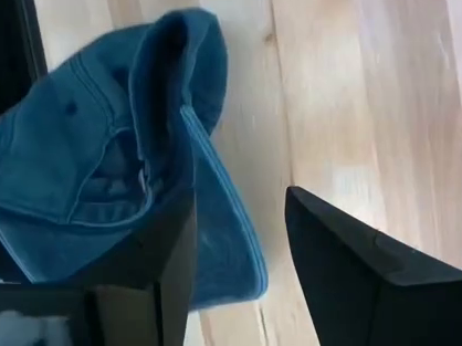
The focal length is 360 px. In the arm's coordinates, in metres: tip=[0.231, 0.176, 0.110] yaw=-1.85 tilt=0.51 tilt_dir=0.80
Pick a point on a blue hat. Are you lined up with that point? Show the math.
Blue hat: at (76, 167)
Going straight down, the gripper lands at: (320, 152)
Offset right in the picture ≈ -0.159 m
Offset up in the picture ≈ -0.015 m
Picture right, in the arm's axes = (cos(yaw), sin(yaw)) = (cos(-1.85), sin(-1.85)) = (-0.276, -0.961)
Picture up, in the arm's axes = (-sin(yaw), cos(yaw)) = (0.961, -0.276)
Move = offset right × picture right + offset up × picture up = -0.159 × (-0.276, -0.961) + (-0.015) × (0.961, -0.276) = (0.029, 0.157) m
Target = tip + move = (0.231, 0.176) + (0.029, 0.157) = (0.260, 0.333) m
Distance to move = √(0.029² + 0.157²) = 0.160 m
Lined up (within 0.02 m)? 0.160 ≥ 0.02, so no
